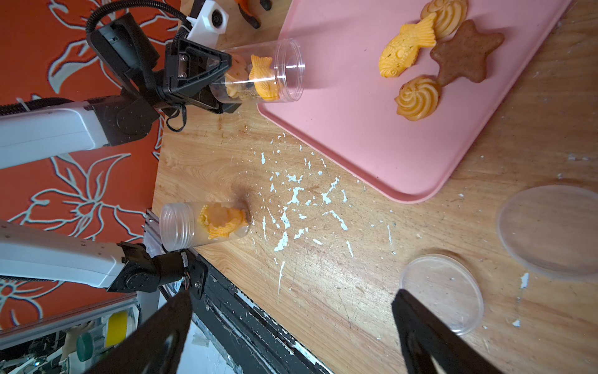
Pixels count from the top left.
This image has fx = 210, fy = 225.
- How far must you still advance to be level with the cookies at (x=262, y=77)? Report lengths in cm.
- The cookies at (x=262, y=77) is 23.7 cm ahead.
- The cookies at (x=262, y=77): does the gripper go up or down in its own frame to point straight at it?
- For pointing at the cookies at (x=262, y=77), the required vertical shift in gripper coordinates is up.
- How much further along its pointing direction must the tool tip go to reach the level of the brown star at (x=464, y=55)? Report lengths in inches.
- Close to 6.0 in.
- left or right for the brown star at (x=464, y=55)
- Going by the photo, right.
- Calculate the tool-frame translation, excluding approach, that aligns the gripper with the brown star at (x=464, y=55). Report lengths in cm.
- Move 15.2 cm to the right and 9.9 cm up.
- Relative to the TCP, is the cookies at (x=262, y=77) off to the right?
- No
